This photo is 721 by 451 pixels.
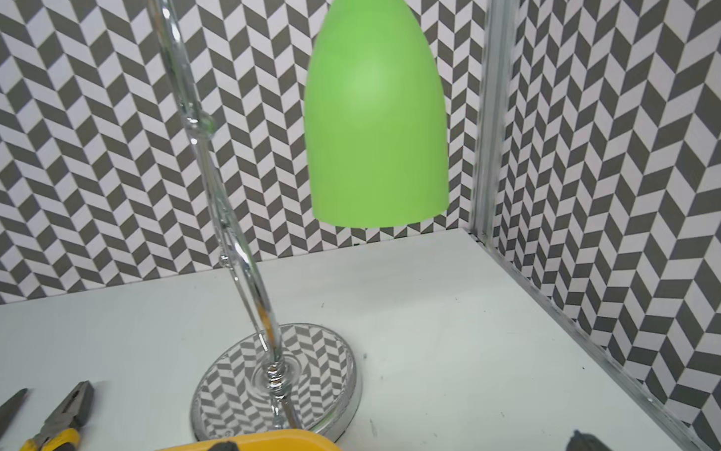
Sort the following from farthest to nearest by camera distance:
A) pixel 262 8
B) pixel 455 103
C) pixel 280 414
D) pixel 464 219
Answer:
pixel 464 219, pixel 455 103, pixel 262 8, pixel 280 414

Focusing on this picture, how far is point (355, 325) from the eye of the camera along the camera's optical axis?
0.372 m

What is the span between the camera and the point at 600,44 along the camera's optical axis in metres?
0.338

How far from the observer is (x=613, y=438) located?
23.3 centimetres

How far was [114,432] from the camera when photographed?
0.923ft

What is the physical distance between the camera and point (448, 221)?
0.592 m

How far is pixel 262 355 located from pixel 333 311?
106 millimetres

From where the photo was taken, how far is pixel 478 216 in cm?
57.3

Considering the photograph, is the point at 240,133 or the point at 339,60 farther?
the point at 240,133

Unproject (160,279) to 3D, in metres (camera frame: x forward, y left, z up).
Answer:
(0.489, 0.286, -0.075)

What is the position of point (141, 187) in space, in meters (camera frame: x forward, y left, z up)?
(0.481, 0.298, 0.046)

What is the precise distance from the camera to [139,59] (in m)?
0.431

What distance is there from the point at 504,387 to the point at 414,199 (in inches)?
8.70

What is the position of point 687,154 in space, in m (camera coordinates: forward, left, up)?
(0.262, -0.267, 0.054)

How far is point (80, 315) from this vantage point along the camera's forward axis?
43.4 cm

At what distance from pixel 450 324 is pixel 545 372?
0.102 meters

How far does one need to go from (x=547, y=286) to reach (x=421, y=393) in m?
0.271

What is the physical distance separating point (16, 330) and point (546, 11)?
73.5cm

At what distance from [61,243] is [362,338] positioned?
45.1 cm

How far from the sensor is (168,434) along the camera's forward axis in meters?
0.272

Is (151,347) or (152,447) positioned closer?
(152,447)

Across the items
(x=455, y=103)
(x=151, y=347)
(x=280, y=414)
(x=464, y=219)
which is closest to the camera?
(x=280, y=414)
